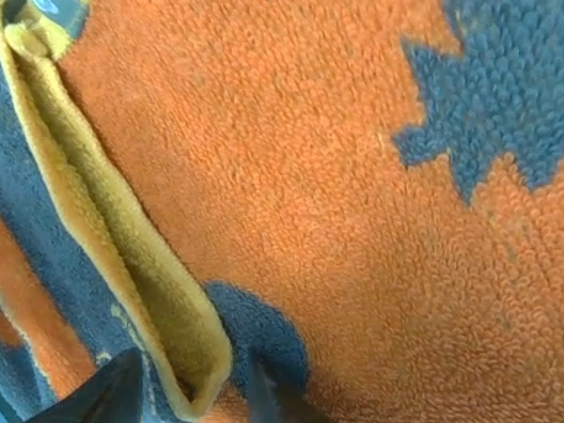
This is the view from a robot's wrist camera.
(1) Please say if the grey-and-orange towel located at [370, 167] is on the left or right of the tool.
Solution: Pretty sure it's right.
